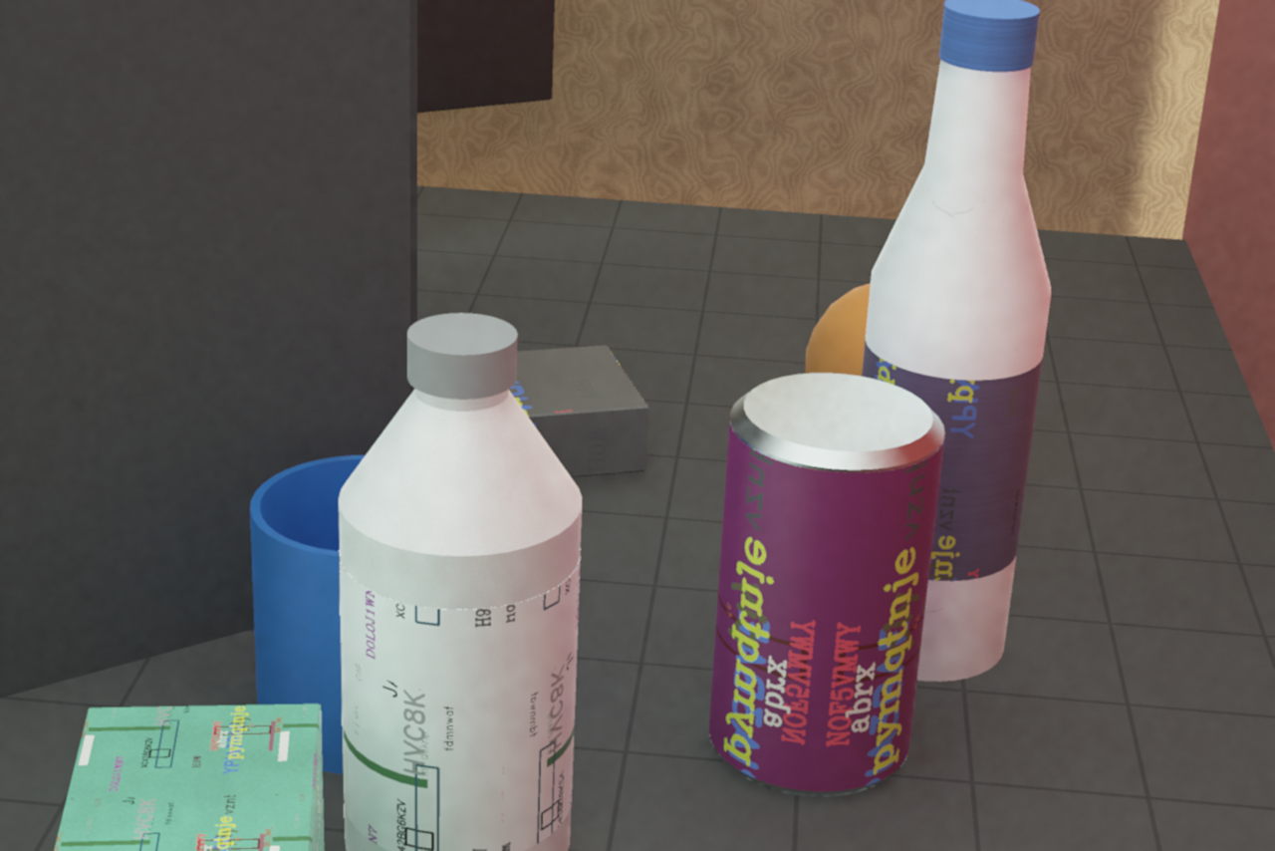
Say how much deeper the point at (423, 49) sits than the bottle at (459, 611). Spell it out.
four hundred eighty-four millimetres

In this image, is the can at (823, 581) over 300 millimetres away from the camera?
yes

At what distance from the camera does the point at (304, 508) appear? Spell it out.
seven hundred six millimetres

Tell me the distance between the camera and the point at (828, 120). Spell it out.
one thousand two hundred seventeen millimetres

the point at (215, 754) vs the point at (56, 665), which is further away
the point at (56, 665)

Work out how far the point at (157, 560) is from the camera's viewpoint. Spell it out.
seven hundred twenty-six millimetres

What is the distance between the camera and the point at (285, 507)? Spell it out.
six hundred ninety-nine millimetres

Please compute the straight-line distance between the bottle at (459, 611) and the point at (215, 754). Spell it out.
seventy-five millimetres

